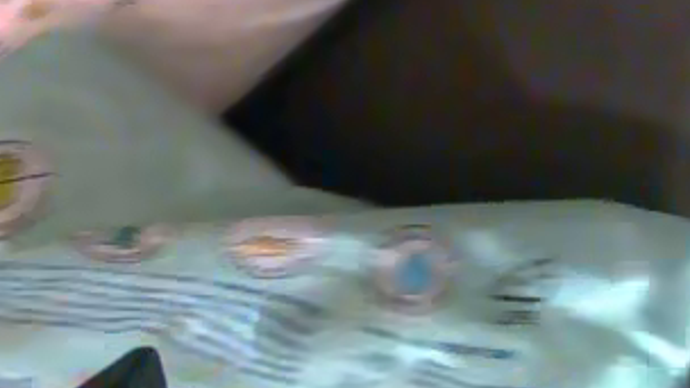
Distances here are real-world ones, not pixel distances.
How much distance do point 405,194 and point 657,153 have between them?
0.045 metres

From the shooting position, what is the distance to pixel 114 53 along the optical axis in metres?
0.106

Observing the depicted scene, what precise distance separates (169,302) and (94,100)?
29 mm

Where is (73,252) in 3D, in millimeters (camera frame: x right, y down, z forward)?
(-35, 7, 102)

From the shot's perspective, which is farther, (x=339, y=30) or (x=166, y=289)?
(x=339, y=30)

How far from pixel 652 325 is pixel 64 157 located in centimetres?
8.3

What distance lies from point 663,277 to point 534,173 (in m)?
0.034

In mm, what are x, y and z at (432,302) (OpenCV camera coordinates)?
(12, 15, 101)

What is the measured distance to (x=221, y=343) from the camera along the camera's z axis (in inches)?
4.22

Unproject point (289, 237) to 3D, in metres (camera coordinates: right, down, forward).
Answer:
(-0.007, 0.005, 0.098)

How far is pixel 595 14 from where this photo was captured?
0.117 m

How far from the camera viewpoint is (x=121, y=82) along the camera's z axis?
103 millimetres

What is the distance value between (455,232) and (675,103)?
4.9 centimetres

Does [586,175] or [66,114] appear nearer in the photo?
[66,114]

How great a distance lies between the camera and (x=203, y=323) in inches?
4.16

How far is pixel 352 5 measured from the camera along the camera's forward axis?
13.0 centimetres

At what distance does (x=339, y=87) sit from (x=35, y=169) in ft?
0.178

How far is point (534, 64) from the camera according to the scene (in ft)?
0.401

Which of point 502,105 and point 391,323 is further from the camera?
point 502,105

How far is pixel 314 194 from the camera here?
0.103m

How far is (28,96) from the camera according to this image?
3.98 inches
